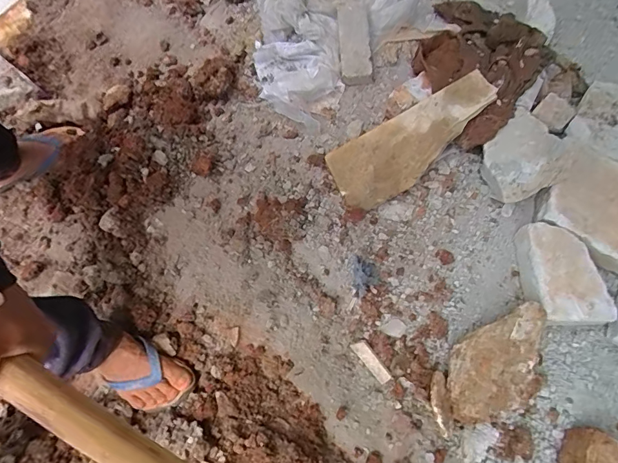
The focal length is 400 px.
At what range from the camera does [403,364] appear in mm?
740

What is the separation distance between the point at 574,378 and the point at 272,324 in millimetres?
588

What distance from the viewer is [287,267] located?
849mm

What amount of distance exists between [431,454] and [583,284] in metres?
0.42

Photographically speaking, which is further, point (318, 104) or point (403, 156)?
point (318, 104)

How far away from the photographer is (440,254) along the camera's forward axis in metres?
0.83

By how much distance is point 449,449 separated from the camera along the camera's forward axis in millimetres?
697

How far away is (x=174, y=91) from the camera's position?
984 millimetres

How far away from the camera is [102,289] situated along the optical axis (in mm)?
830

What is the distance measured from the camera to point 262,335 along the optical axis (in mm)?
800

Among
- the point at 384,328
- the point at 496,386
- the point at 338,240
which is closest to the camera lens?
the point at 496,386

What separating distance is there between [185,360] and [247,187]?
0.38 metres

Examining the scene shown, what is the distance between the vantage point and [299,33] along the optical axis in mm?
985

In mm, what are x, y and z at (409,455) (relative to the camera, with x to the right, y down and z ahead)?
(182, 405, 713)

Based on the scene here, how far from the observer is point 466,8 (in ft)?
3.26

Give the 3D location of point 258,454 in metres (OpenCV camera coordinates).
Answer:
(-0.081, 0.369, 0.672)

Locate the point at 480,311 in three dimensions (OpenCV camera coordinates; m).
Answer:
(0.342, 0.160, 0.773)

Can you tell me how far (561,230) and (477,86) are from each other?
0.34 metres

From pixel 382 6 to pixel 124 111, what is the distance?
0.66 m

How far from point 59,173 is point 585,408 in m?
1.18

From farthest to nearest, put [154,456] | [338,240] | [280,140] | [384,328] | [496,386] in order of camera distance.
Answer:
1. [280,140]
2. [338,240]
3. [384,328]
4. [496,386]
5. [154,456]

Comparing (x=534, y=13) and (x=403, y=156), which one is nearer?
(x=403, y=156)

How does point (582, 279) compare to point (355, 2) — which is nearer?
point (582, 279)
